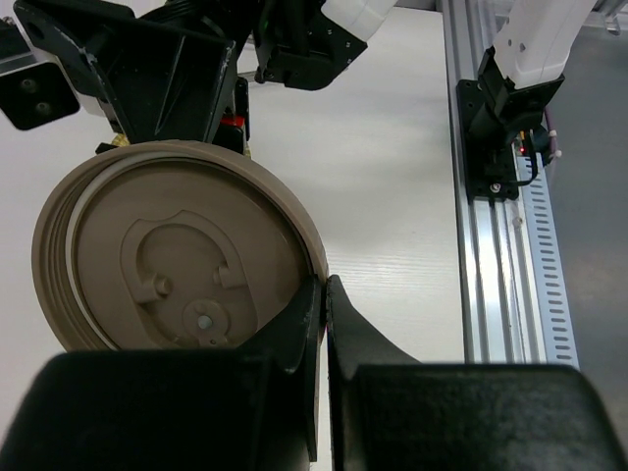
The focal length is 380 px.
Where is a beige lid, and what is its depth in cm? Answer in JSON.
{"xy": [173, 244], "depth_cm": 15.2}
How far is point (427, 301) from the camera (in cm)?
46.0
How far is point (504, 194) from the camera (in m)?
0.513
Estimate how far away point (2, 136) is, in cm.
48.7
